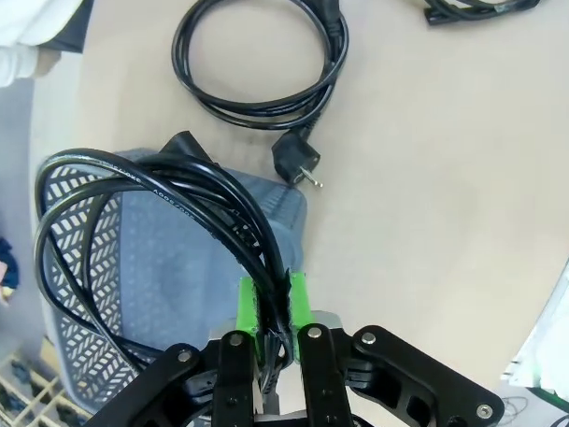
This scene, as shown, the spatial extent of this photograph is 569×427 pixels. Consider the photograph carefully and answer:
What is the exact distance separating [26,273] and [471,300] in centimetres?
233.5

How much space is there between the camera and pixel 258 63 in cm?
29.0

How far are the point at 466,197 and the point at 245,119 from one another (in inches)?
8.79

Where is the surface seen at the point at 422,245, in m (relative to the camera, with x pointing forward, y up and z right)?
(0.313, -0.031, 0.136)

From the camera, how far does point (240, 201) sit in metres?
0.13

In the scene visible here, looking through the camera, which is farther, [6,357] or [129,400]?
[6,357]

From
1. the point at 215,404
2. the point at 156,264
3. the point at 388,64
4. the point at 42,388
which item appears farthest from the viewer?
the point at 42,388

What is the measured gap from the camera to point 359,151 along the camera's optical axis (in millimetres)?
299

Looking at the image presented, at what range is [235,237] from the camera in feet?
0.42

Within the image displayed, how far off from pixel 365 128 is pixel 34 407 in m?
2.85

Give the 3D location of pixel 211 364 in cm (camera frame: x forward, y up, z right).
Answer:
(9.6, -4.7, -2.3)

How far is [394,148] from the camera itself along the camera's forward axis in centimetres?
29.2

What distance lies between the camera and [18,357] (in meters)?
2.07

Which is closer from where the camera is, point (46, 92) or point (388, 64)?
point (388, 64)

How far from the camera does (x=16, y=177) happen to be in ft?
4.97

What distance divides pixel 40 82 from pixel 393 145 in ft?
5.87

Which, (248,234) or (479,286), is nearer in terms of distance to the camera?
(248,234)

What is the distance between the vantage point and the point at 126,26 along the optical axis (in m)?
0.30

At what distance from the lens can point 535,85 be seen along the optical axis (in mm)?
245

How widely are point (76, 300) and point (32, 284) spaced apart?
2.03m

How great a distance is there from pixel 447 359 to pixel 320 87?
1.091 ft

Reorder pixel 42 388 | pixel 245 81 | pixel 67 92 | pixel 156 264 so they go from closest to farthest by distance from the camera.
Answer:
pixel 245 81
pixel 156 264
pixel 67 92
pixel 42 388

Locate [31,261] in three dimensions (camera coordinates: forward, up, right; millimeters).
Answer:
(1665, -293, -1560)
